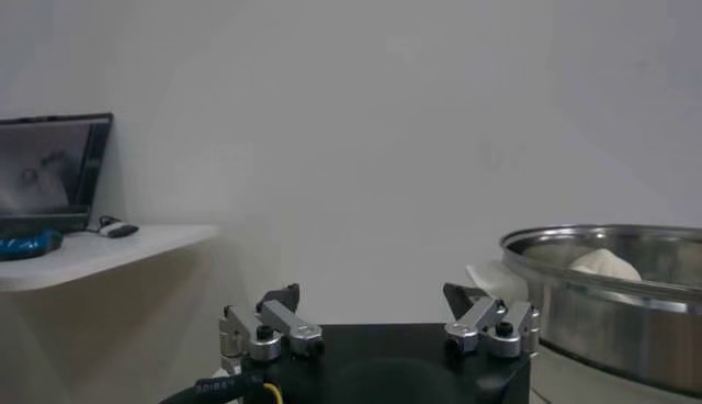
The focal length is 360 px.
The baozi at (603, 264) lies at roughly 42.9 centimeters from the camera.
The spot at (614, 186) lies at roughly 63.2 centimeters from the camera.
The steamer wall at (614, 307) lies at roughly 26.5 centimeters from the camera.
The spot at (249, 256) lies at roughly 72.1 centimeters from the camera.
